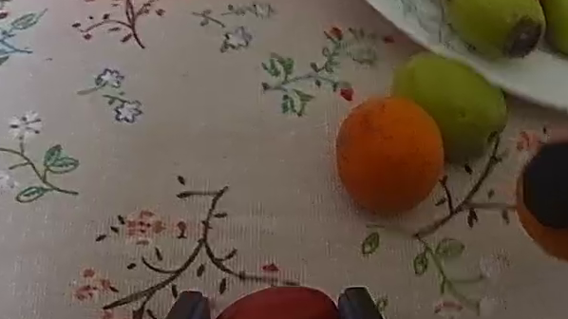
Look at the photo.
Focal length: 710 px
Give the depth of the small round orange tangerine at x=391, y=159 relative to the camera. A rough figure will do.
The depth is 18 cm.
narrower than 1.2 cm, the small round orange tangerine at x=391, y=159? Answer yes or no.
No.
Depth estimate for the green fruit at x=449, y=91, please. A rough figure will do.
The green fruit at x=449, y=91 sits about 20 cm away.
